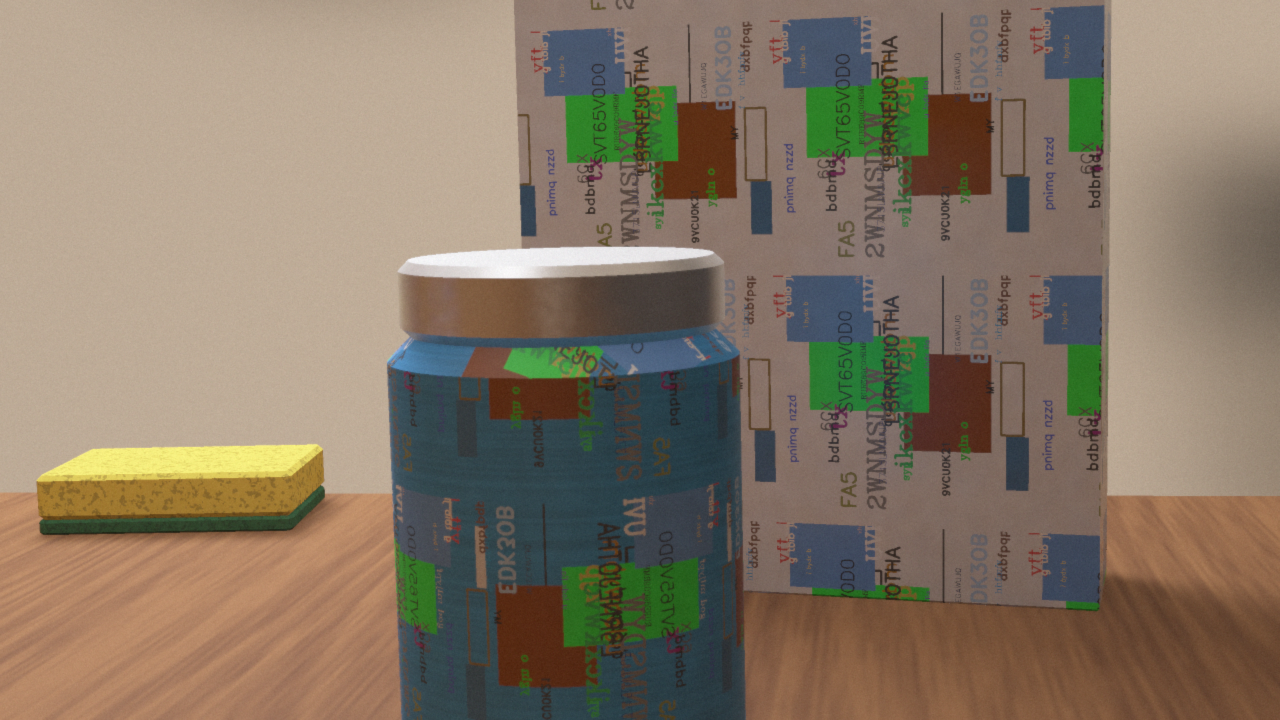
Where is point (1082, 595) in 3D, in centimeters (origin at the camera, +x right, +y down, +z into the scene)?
(14.0, 7.4, 54.8)

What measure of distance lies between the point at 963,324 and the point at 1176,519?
0.602ft

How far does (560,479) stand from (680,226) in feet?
0.874

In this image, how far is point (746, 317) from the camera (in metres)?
0.569

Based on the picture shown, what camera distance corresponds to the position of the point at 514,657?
1.053ft

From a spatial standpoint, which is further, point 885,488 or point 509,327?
point 885,488

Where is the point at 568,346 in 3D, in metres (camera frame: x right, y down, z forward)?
(-0.013, -0.002, 0.318)

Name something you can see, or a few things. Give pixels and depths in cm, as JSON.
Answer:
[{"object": "sponge", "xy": [182, 490], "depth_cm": 69.3}]

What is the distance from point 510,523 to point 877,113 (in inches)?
10.76

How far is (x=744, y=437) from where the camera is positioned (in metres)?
0.575

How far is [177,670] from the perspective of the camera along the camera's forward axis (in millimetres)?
507

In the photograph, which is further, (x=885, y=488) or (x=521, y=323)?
(x=885, y=488)

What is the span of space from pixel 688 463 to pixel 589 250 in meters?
0.060

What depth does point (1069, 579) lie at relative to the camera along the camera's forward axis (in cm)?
54.8

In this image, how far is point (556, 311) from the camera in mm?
315

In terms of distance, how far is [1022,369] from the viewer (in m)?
0.545

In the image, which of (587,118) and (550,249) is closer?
(550,249)

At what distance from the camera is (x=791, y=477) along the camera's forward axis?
571mm
